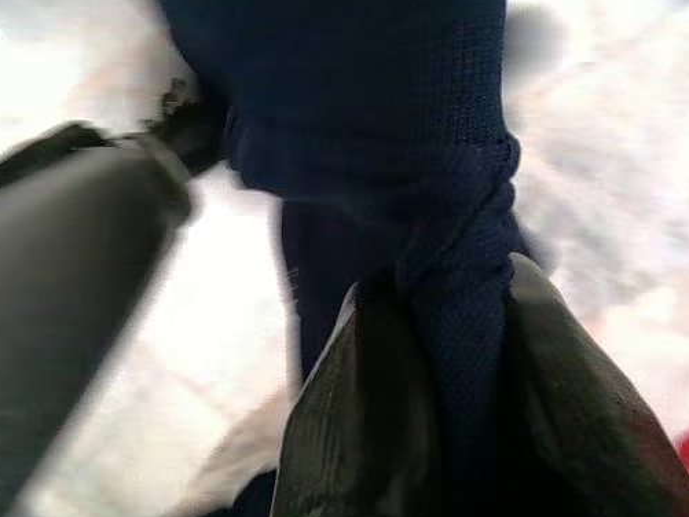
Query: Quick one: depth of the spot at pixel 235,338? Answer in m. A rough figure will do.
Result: Approximately 0.73 meters.
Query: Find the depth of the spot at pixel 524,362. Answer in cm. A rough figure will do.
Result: 6 centimeters from the camera.
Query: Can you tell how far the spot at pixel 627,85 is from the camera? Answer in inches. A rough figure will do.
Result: It's 27 inches away.
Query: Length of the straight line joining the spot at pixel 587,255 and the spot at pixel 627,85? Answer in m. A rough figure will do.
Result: Just about 0.23 meters.
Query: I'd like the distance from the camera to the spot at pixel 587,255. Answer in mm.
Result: I'd estimate 783 millimeters.
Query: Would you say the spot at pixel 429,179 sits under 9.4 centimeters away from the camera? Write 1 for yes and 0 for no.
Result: 1
